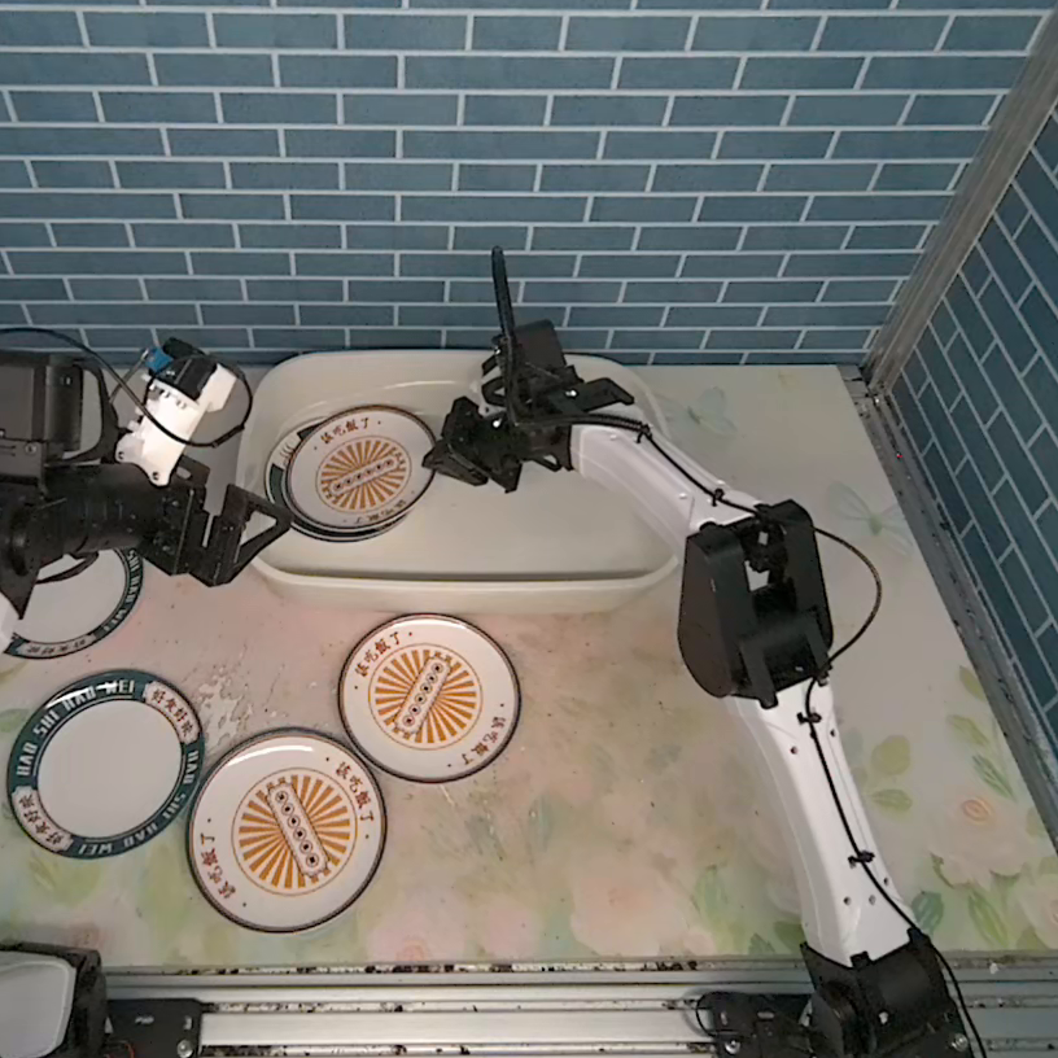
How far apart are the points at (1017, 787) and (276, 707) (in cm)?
70.6
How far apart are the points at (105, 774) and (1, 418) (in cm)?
47.7
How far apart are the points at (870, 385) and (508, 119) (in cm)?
63.5
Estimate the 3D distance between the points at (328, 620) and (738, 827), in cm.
43.6
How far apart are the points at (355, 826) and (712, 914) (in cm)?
31.8
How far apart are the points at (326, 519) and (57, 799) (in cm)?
38.2
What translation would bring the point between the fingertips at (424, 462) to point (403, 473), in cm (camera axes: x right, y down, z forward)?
-2.3, 1.3, 1.0
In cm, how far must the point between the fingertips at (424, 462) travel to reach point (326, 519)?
12.8
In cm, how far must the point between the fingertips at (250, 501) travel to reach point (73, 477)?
16.1
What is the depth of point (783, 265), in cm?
115.1
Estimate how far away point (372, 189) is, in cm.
106.5
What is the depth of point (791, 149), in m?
1.029
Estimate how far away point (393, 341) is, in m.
1.244
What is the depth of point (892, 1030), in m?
0.657
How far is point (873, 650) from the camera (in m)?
0.635
